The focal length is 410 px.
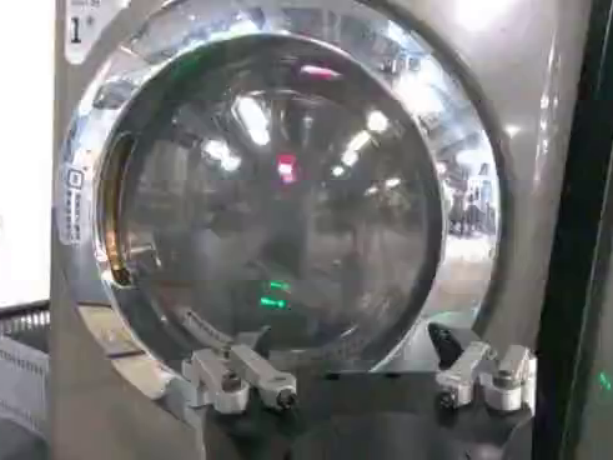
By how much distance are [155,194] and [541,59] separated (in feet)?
1.639

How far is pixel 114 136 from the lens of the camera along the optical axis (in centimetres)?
52.3

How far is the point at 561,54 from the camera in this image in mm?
442

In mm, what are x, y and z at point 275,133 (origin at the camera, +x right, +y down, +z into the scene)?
(-37, -119, 507)

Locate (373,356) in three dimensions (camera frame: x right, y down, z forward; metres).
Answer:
(0.081, 0.150, 0.478)

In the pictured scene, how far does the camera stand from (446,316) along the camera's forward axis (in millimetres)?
460

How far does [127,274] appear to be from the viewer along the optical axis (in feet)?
1.824

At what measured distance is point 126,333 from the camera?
1.752ft

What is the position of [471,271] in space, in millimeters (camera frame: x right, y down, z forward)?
(190, 48, 457)

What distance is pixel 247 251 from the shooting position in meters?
0.534

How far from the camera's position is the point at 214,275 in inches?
21.54

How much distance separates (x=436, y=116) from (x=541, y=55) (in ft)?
0.462

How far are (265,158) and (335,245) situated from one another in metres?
0.139

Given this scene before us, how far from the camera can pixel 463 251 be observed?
457 mm

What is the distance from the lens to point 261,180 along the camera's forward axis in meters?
0.516

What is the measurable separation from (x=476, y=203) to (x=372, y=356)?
21.6 centimetres

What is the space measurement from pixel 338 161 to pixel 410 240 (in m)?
0.128

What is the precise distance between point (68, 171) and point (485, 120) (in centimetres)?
50.6
